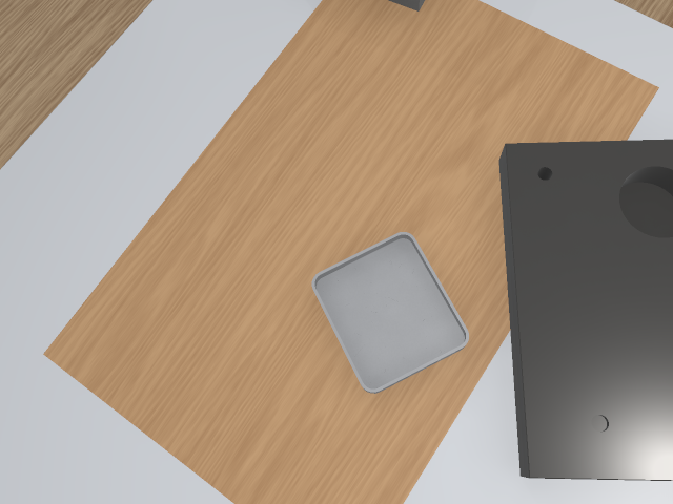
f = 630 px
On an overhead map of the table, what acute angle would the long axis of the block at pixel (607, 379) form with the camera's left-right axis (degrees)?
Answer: 89°
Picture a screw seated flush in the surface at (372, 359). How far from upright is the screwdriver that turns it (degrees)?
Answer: 0°
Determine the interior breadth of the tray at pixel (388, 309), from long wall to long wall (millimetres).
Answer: 70 mm
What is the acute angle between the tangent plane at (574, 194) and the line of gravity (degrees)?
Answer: 90°
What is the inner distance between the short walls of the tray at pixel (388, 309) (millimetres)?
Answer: 81 mm
